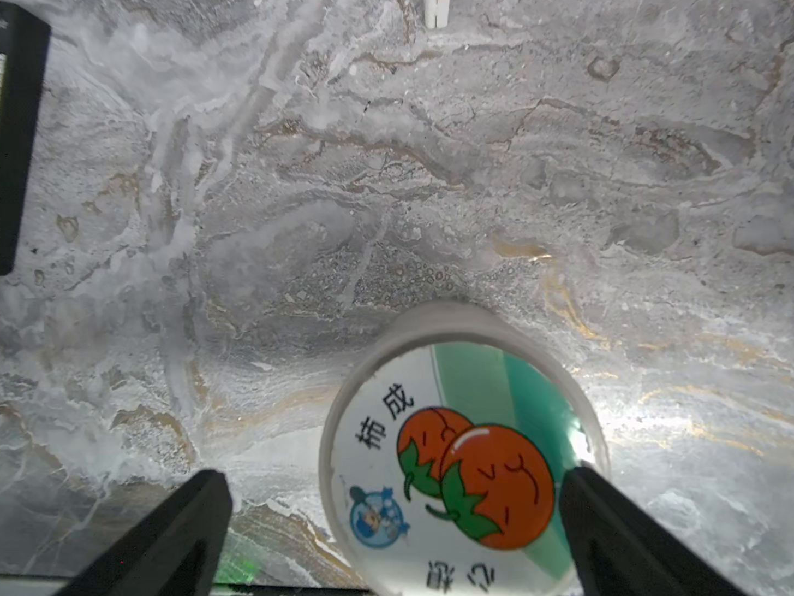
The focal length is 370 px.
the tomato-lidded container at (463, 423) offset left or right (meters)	right: 0.019
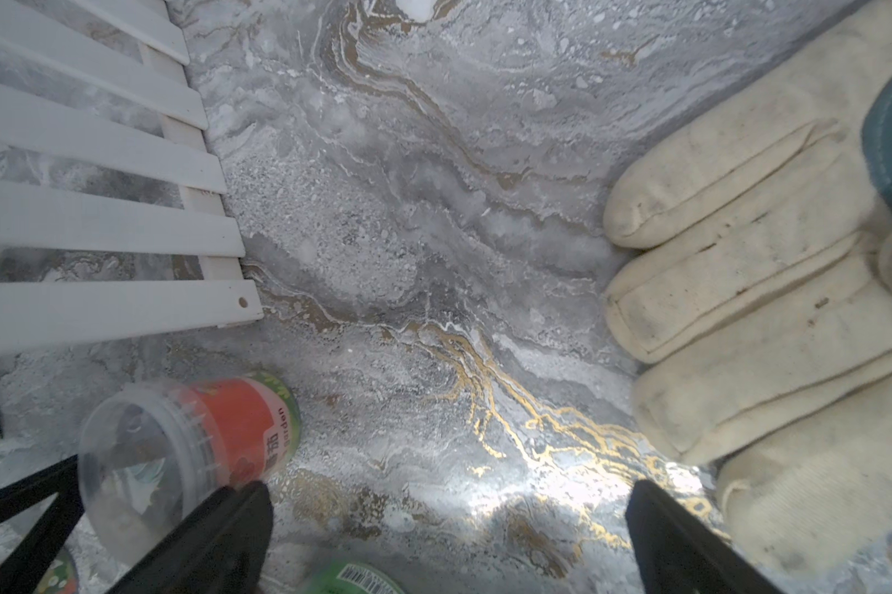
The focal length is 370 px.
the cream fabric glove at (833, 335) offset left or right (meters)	right: 0.124
